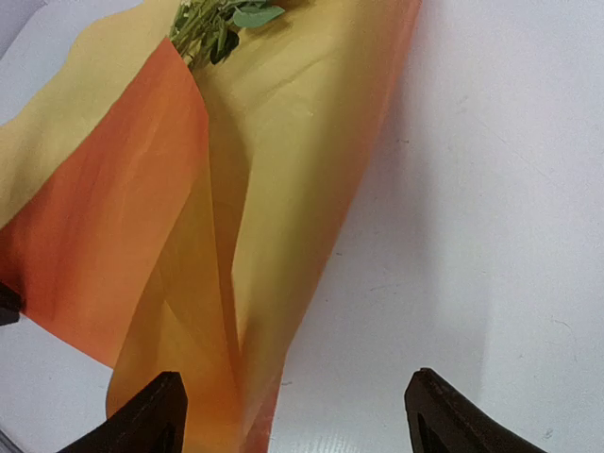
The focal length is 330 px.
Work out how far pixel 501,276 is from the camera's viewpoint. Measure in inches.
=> approx. 5.9 inches
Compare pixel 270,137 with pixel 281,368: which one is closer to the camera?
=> pixel 281,368
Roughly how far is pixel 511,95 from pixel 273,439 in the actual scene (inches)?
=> approx. 10.3 inches
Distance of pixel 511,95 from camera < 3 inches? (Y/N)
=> N
